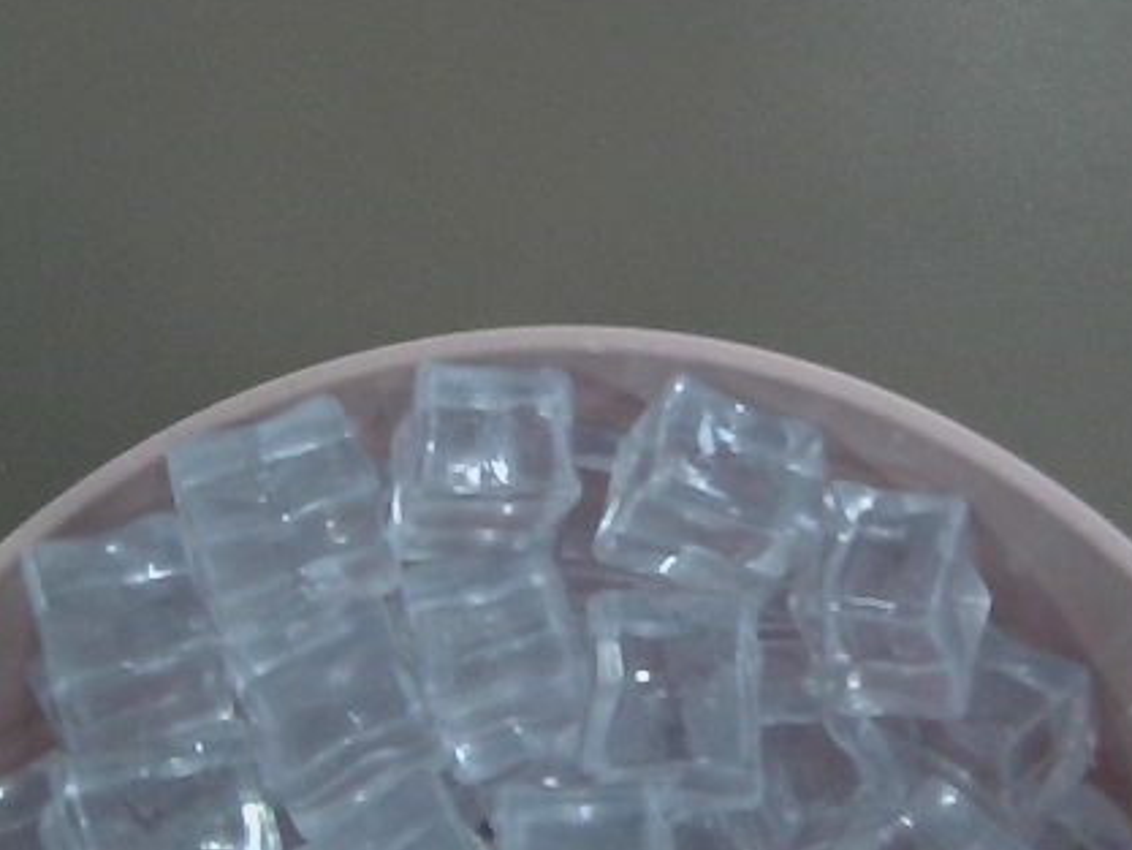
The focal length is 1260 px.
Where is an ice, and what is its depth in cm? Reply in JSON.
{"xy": [718, 479], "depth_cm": 16.5}
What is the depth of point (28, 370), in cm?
27.7
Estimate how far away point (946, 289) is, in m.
0.27
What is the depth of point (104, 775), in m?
0.15
